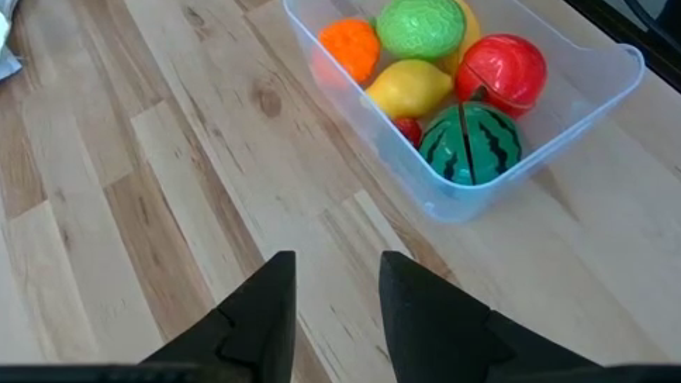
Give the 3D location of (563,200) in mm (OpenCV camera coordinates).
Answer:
(150, 6, 318)

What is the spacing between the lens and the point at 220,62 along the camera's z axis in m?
0.392

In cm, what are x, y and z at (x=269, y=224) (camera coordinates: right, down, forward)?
(-5.2, 2.4, 32.6)

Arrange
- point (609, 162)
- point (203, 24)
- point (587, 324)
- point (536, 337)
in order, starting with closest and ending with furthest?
point (536, 337) < point (587, 324) < point (609, 162) < point (203, 24)

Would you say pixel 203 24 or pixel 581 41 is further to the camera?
pixel 203 24

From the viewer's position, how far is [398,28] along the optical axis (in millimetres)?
319

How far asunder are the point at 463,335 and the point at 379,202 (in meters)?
0.259

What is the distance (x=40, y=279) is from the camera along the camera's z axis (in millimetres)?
323

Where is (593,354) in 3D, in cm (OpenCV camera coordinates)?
(15.0, 9.7, 28.0)

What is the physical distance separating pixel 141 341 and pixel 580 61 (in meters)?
0.376

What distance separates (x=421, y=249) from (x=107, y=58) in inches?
13.00

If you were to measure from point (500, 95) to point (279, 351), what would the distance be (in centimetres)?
27.6

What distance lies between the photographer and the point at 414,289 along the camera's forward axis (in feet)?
0.279

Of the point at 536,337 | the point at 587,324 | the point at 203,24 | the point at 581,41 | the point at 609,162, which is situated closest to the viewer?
the point at 536,337

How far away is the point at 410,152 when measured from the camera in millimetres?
278

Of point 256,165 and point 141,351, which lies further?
point 256,165

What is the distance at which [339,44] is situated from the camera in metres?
0.338

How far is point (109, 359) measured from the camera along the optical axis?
295 millimetres

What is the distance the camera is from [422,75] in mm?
316

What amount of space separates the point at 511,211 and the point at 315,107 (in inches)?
6.46

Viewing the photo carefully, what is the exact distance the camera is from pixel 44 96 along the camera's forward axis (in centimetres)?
39.6

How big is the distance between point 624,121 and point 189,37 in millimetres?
359

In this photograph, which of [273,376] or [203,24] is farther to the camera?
[203,24]
